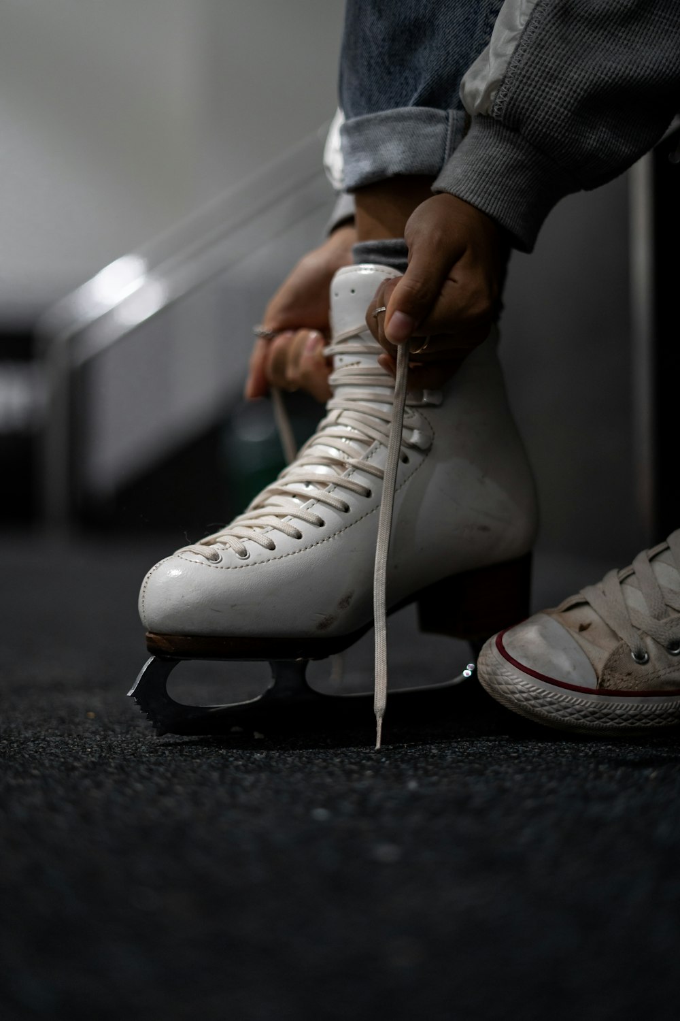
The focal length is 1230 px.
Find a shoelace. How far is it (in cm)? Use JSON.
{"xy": [328, 471], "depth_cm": 74.3}
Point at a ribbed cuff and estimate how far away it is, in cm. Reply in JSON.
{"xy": [506, 180], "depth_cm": 70.8}
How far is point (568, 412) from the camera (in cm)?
228.3
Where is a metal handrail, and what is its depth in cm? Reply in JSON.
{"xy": [160, 291], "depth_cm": 315.8}
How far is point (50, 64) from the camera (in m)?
1.063
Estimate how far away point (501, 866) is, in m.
0.514
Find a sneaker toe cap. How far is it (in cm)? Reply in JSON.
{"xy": [547, 653], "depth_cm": 67.7}
